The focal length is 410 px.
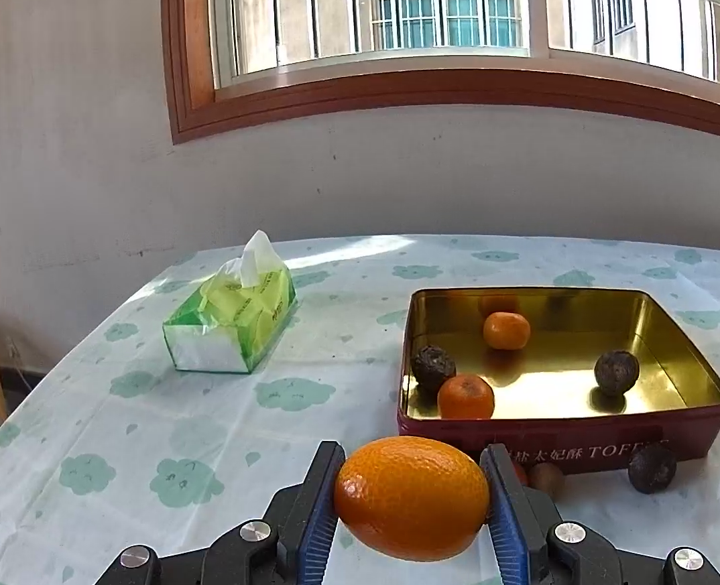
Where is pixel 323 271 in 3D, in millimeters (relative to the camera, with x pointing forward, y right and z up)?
(573, -51, 29)

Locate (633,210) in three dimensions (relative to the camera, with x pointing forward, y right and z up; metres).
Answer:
(0.653, 0.511, 0.174)

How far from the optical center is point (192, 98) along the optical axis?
0.773m

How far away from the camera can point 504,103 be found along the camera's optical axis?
64.1cm

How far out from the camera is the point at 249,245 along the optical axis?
0.400 metres

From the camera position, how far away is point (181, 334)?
0.373m

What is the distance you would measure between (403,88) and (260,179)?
338mm

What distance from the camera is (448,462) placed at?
9.4cm

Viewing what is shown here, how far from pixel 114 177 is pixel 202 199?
0.951ft

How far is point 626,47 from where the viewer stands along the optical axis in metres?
0.694

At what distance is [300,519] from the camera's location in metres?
0.080

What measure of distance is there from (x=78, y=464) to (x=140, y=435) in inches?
2.70

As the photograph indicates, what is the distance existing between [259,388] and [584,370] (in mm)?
288

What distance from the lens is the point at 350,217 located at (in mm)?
810

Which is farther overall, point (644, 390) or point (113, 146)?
point (113, 146)

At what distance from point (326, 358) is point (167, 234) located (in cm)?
73.4

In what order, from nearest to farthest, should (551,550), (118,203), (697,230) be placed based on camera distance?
(551,550) < (697,230) < (118,203)

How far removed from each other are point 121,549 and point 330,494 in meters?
0.224

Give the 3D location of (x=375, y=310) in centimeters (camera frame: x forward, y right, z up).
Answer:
(45.6, 1.7, -2.0)

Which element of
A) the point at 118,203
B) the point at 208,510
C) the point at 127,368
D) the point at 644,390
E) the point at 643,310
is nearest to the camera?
the point at 208,510

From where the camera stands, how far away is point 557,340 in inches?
14.16

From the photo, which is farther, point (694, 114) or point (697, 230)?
point (697, 230)

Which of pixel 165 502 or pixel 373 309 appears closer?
pixel 165 502
